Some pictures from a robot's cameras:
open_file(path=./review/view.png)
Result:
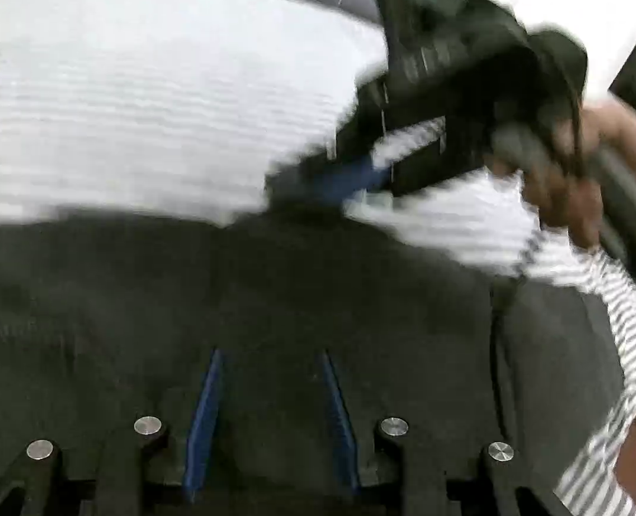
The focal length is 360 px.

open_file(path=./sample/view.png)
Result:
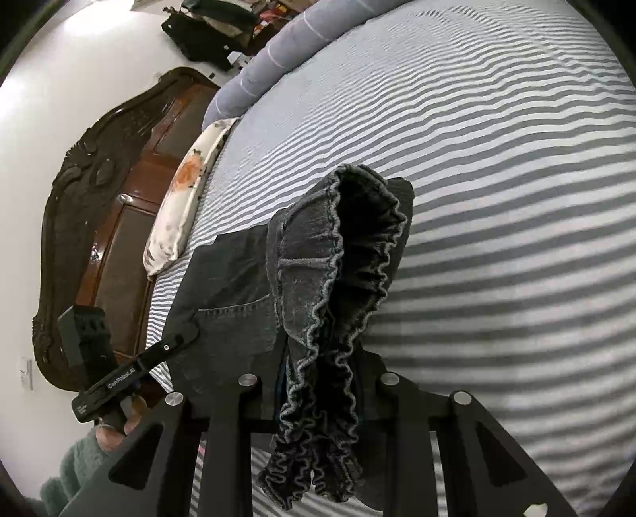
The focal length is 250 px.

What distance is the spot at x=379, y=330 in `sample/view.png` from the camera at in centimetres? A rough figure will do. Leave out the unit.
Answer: 17
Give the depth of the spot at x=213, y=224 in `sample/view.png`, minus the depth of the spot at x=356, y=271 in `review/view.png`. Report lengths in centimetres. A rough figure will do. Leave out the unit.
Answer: 28
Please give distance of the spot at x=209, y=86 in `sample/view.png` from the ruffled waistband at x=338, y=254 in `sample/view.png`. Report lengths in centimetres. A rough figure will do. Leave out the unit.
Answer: 195
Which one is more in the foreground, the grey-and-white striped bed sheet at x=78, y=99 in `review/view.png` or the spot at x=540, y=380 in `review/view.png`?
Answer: grey-and-white striped bed sheet at x=78, y=99 in `review/view.png`
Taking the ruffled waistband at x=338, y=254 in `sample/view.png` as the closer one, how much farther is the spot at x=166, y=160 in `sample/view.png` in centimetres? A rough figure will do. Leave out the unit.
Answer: 97
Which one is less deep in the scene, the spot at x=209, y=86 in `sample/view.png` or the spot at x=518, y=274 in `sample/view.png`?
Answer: spot at x=518, y=274 in `sample/view.png`
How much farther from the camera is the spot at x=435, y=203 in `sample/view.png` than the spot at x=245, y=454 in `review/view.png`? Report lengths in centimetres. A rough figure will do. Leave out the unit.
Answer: 3
